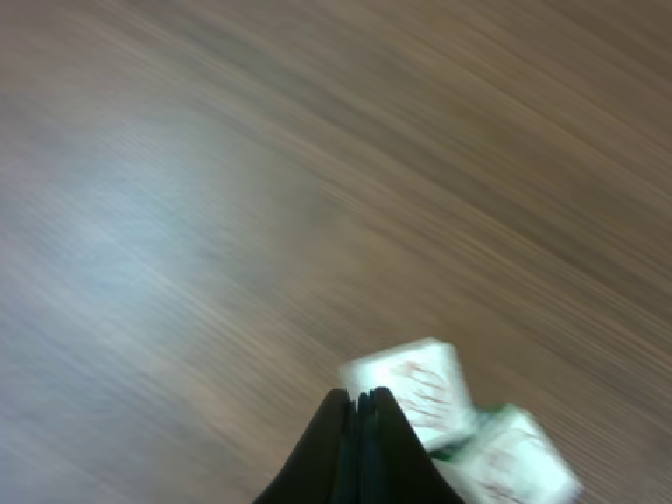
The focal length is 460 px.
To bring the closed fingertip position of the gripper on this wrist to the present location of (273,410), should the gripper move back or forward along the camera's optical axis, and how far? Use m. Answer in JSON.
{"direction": "forward", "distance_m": 0.066}

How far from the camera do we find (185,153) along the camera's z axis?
0.613ft

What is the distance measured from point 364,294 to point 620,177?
14.5cm

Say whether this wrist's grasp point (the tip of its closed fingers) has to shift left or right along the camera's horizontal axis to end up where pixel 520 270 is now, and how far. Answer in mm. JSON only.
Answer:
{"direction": "right", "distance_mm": 75}

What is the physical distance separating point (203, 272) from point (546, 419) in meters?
0.144

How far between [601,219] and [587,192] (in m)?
0.014

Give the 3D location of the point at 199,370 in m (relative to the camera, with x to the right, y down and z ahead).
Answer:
(-0.047, 0.041, 0.161)

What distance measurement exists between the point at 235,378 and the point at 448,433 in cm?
7.5

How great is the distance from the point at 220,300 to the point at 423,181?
9.9 centimetres

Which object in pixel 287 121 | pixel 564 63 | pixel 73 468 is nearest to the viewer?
pixel 73 468

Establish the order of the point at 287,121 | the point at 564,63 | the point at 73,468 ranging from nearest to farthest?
the point at 73,468 < the point at 287,121 < the point at 564,63

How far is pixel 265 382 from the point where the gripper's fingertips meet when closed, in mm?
75

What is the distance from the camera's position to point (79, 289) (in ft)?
0.540

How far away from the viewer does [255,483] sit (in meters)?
0.153

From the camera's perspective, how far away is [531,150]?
0.212 meters

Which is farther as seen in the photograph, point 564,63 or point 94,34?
point 564,63

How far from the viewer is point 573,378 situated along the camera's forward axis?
0.180 metres

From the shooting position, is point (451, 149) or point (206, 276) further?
point (451, 149)

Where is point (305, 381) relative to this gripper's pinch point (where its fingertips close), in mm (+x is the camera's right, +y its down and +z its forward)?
(-16, 13, 70)

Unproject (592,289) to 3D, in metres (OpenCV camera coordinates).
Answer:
(0.114, 0.016, 0.194)

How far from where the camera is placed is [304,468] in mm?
63

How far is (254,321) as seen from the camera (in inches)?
6.67

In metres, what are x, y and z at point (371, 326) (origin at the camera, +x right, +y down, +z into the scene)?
(0.014, 0.029, 0.175)

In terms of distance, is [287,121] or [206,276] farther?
[287,121]

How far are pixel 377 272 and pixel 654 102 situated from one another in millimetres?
187

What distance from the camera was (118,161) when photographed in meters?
0.182

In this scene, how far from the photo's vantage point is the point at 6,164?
0.175 metres
